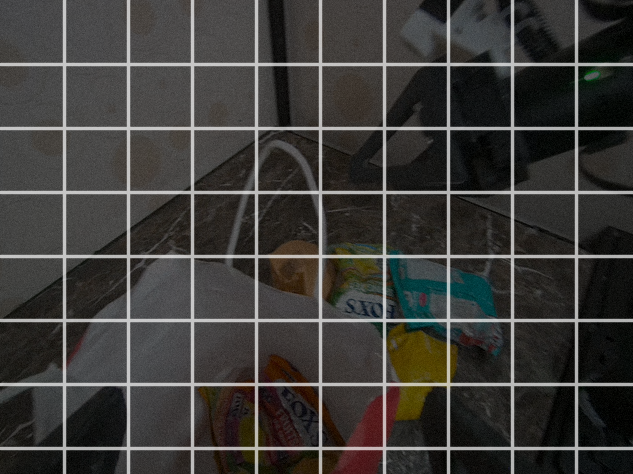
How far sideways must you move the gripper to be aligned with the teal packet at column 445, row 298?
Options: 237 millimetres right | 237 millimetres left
237 millimetres right
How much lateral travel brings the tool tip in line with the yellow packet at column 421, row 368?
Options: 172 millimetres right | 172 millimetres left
172 millimetres right
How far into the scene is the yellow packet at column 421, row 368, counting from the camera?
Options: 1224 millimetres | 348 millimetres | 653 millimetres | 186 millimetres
348 millimetres
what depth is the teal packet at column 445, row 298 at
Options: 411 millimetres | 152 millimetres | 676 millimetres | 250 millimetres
411 millimetres
